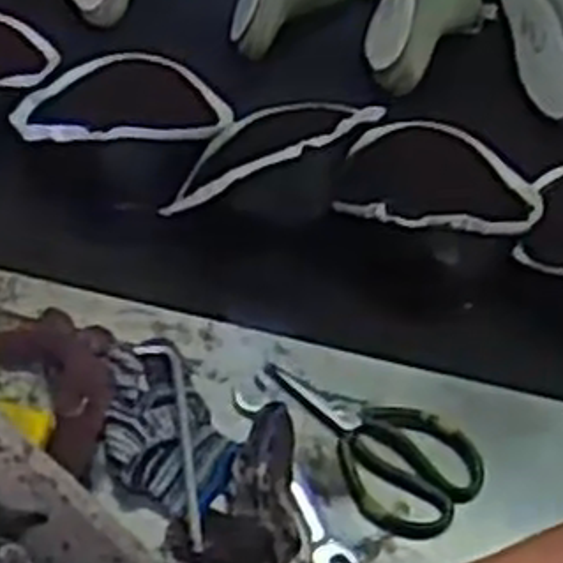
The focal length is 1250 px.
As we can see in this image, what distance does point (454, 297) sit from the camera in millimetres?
1056

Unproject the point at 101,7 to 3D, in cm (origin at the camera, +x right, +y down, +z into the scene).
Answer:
(-18.3, -27.9, 126.1)

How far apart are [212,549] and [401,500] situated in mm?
143

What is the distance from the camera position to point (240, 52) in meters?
1.238

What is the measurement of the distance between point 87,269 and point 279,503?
27.4 cm

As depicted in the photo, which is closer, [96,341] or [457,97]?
[96,341]

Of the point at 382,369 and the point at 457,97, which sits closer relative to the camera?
the point at 382,369

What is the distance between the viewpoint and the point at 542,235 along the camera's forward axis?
1087 mm

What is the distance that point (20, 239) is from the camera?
1.059 metres

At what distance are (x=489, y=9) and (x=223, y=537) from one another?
2.171ft

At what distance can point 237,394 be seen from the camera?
3.170 feet

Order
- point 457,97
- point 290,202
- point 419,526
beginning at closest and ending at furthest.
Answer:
point 419,526 < point 290,202 < point 457,97

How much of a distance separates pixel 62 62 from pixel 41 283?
0.933ft

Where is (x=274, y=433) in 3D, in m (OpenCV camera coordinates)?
(-0.005, 0.110, 0.910)

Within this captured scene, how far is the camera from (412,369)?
992mm

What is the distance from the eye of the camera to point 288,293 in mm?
1039

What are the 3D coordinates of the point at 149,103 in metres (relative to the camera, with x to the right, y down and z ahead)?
(-0.124, -0.167, 1.167)

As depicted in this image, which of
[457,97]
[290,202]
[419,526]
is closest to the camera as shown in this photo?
[419,526]

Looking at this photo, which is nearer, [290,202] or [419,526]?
[419,526]

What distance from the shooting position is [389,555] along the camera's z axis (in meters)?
0.897

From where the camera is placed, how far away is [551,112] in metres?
1.192

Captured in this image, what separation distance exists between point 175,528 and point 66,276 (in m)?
0.262

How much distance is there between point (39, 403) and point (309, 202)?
0.900ft
